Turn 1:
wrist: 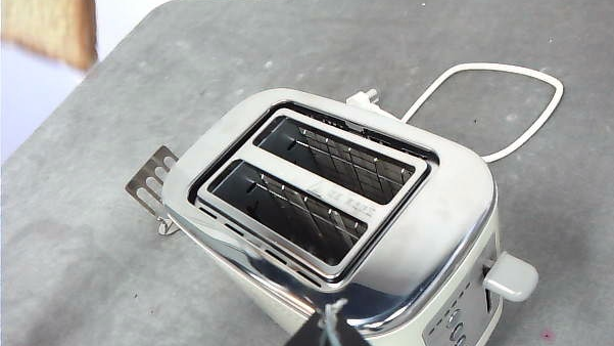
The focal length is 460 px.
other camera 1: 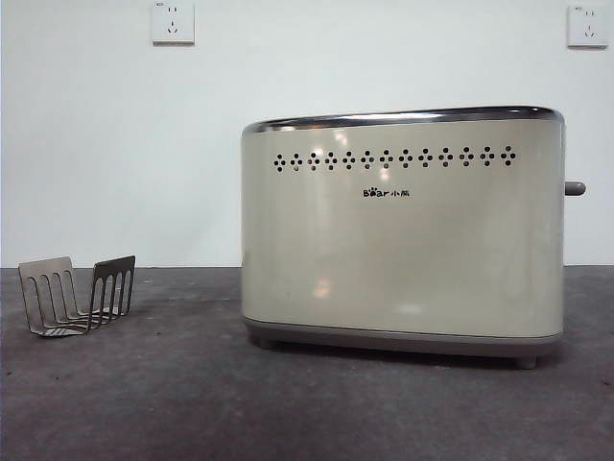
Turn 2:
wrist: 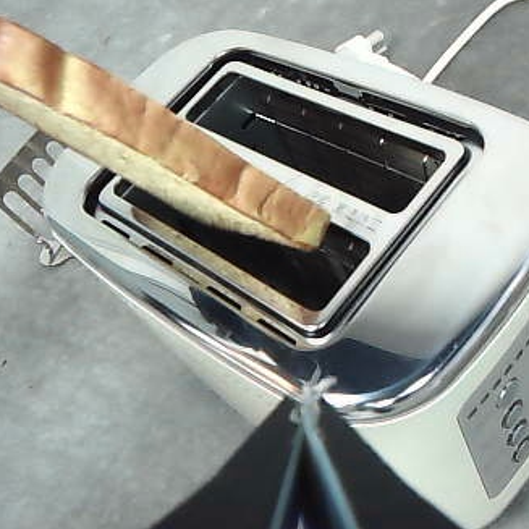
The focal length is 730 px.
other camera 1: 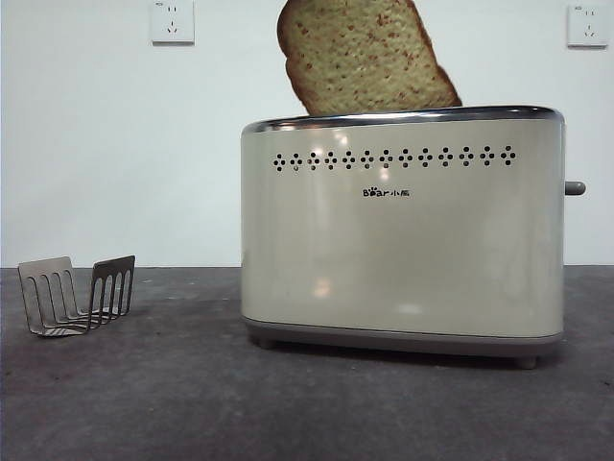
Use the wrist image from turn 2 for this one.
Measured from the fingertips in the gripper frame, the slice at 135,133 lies 2.2 inches to the left, 1.2 inches up and 4.3 inches forward.
